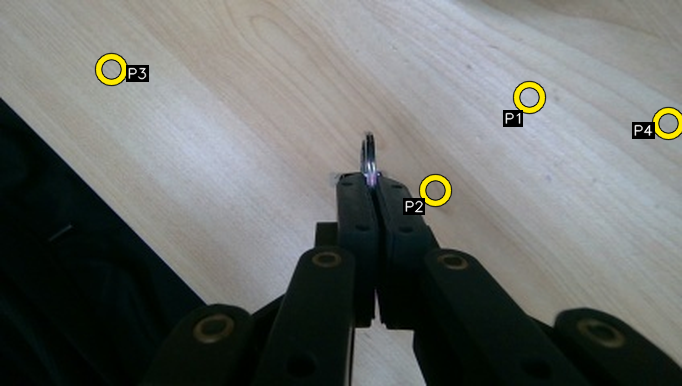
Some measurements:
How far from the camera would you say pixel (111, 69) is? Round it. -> 0.20 meters
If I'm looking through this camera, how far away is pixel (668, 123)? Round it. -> 0.17 meters
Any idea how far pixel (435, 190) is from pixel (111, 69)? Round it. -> 0.20 meters
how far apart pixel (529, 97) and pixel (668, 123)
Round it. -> 0.07 meters
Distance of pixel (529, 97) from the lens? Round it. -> 0.18 meters
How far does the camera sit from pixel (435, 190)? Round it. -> 0.19 meters
